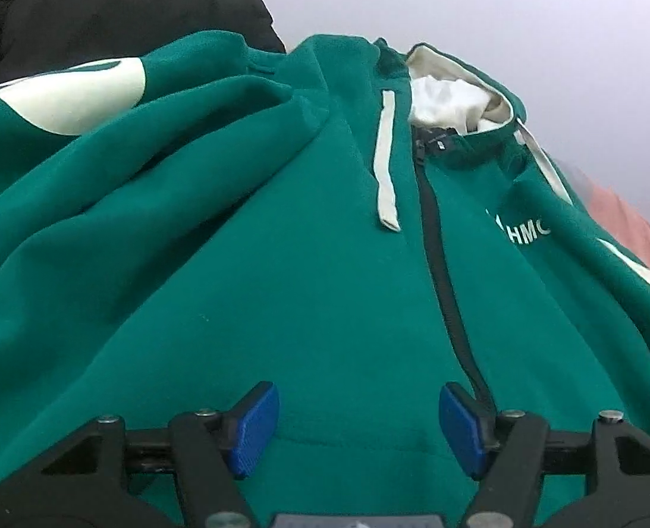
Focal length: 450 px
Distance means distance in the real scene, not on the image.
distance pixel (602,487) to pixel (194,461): 3.0 inches
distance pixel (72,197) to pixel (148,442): 5.3 inches
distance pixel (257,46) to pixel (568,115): 49.5 inches
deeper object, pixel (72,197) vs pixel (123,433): pixel (72,197)
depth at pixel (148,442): 3.6 inches
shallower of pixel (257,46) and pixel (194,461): pixel (194,461)
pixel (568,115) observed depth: 51.5 inches
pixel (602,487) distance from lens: 2.3 inches
